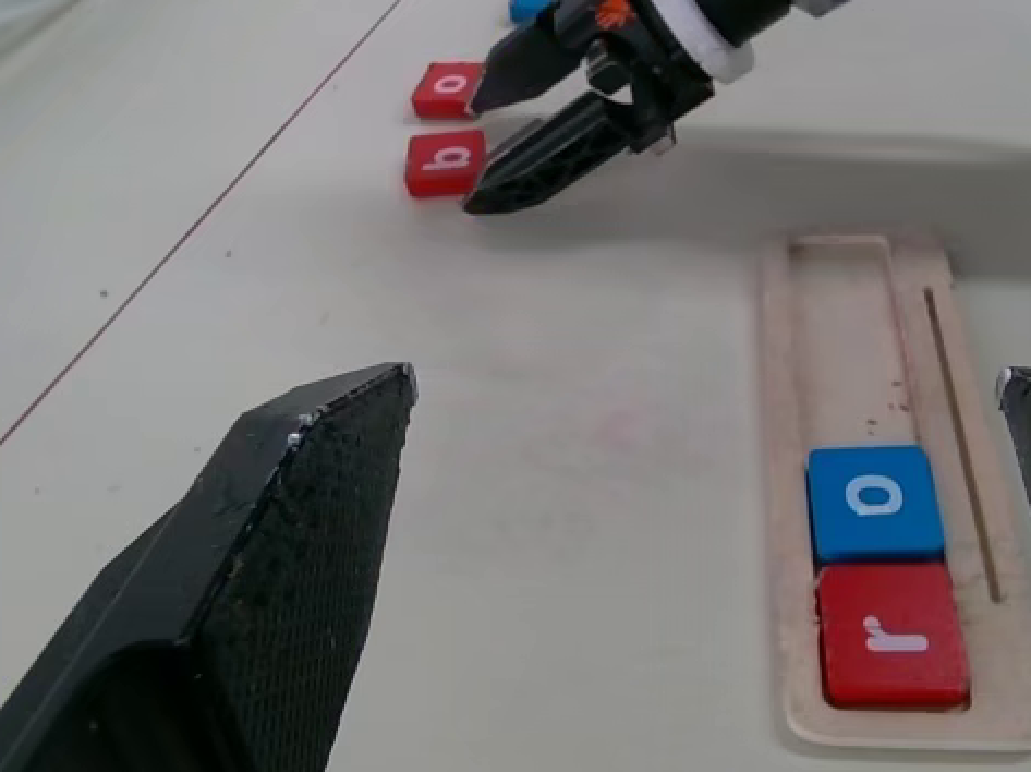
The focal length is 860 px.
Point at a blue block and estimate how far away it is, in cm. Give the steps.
Location: (875, 507)
Opposite edges: (812, 507), (936, 501)
Span in the image = √((936 − 812)² + (507 − 501)²) = 124 px
Physical span ≈ 3.0 cm
Distance = focal length × physical span / span in the image = 860 × 3.0 / 124 = 20.8 cm
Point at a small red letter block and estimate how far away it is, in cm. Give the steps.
Location: (443, 164)
Opposite edges: (406, 164), (482, 164)
Span in the image = 482 − 406 = 76 px
Physical span ≈ 2.9 cm
Distance = focal length × physical span / span in the image = 860 × 2.9 / 76 = 32.8 cm
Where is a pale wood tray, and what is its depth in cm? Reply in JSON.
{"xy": [864, 354], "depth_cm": 25.1}
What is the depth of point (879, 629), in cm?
19.2
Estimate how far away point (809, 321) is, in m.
0.261
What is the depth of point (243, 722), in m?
0.061
